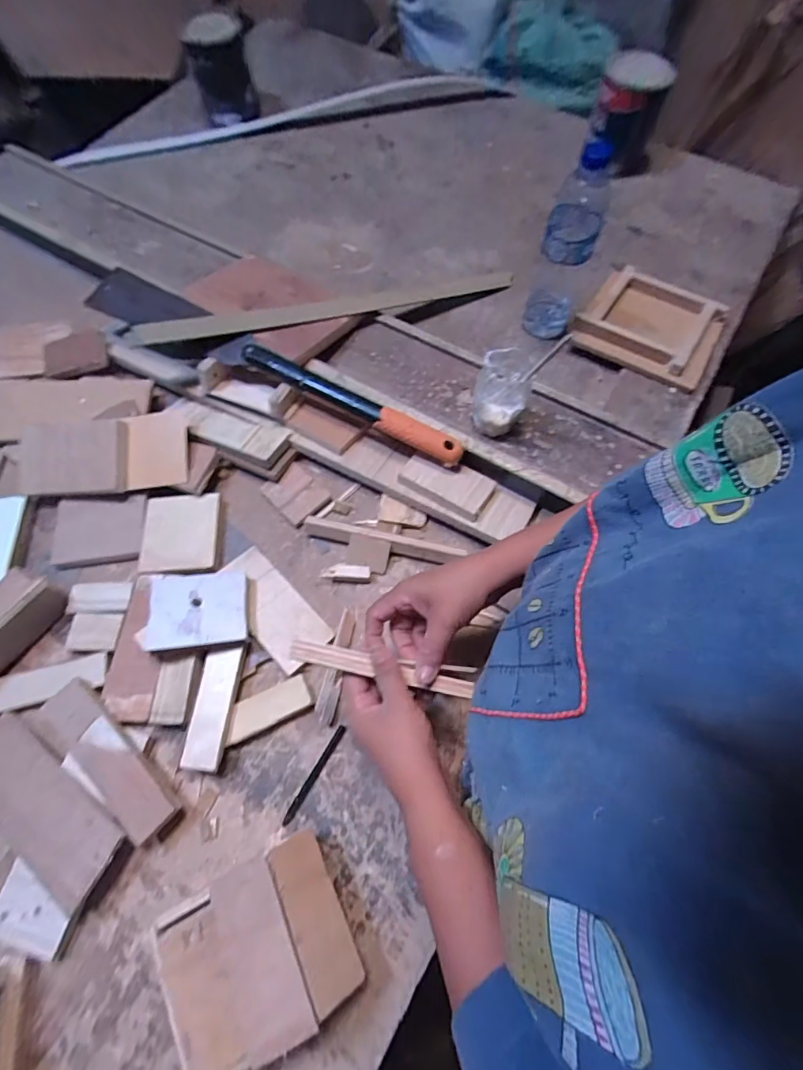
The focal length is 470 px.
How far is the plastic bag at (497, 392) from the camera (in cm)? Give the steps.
Opposite edges: (513, 347), (489, 438)
Real span ≈ 11.5 cm
Apparent span = √((513 − 489)² + (438 − 347)²) = 94 px
Depth = focal length × real span / apparent span = 470 × 11.5 / 94 = 57.5 cm
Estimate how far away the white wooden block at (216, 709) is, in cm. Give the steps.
Opposite edges: (226, 649), (197, 772)
Real span ≈ 13.2 cm
Apparent span = √((226 − 197)² + (772 − 649)²) = 126 px
Depth = focal length × real span / apparent span = 470 × 13.2 / 126 = 49.2 cm
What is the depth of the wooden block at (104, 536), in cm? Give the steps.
Opposite edges: (53, 531), (143, 530)
Real span ≈ 11.3 cm
Apparent span = √((143 − 53)² + (531 − 530)²) = 90 px
Depth = focal length × real span / apparent span = 470 × 11.3 / 90 = 59.0 cm
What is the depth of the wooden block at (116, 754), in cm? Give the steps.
Opposite edges: (52, 697), (163, 830)
Real span ≈ 17.5 cm
Apparent span = √((163 − 52)² + (830 − 697)²) = 173 px
Depth = focal length × real span / apparent span = 470 × 17.5 / 173 = 47.5 cm
